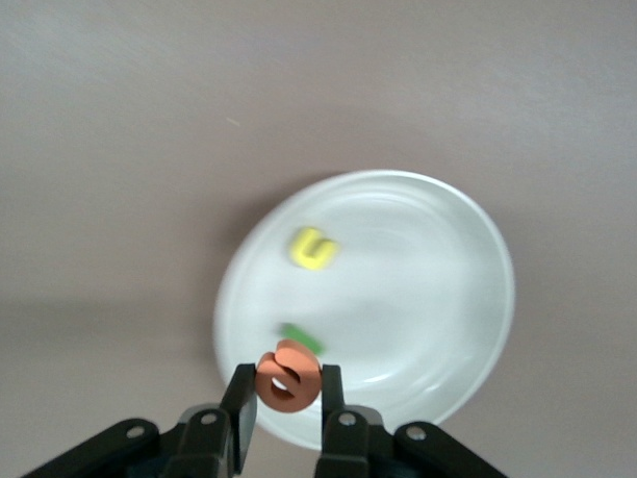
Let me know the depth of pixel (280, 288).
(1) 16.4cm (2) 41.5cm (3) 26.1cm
3
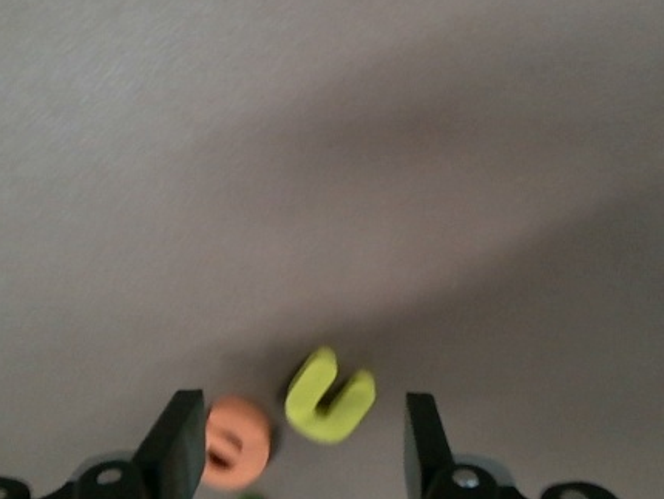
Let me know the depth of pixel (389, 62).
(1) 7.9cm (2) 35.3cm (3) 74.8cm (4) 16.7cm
4
